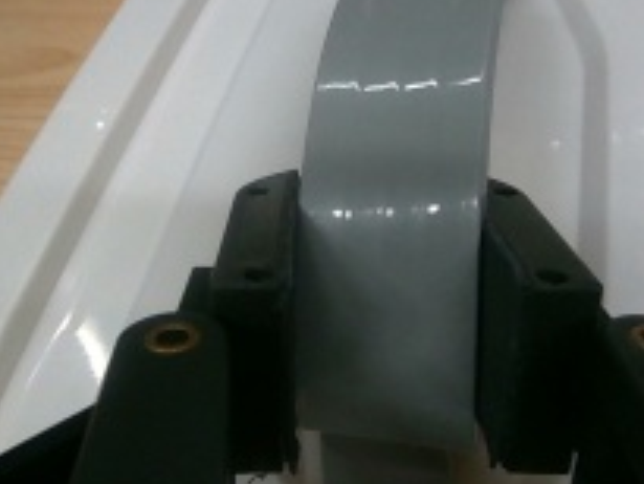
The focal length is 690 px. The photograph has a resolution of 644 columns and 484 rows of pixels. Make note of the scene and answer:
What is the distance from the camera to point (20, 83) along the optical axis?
0.647ft

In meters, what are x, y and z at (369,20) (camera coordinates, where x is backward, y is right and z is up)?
(-0.114, 0.008, 0.038)

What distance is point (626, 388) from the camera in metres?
0.07

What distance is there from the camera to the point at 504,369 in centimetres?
8.1

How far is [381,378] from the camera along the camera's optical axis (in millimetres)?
94

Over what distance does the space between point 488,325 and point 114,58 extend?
14.1 cm

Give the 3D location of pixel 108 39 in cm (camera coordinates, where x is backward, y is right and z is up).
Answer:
(-19.1, -6.1, 5.8)

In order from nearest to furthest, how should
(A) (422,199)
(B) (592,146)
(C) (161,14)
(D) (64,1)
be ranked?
1. (A) (422,199)
2. (B) (592,146)
3. (C) (161,14)
4. (D) (64,1)

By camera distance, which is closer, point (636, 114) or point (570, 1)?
point (636, 114)

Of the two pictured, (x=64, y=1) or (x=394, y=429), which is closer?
(x=394, y=429)

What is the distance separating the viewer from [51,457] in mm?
67

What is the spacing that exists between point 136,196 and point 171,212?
0.01 m

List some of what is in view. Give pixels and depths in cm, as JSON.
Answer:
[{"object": "grey handle", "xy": [409, 155], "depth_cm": 9.5}]

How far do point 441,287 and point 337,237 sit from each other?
1.5 cm

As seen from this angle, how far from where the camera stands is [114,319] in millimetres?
145

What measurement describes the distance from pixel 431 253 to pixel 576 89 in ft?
0.37

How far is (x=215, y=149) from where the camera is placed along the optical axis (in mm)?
176

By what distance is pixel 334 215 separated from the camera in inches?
3.72
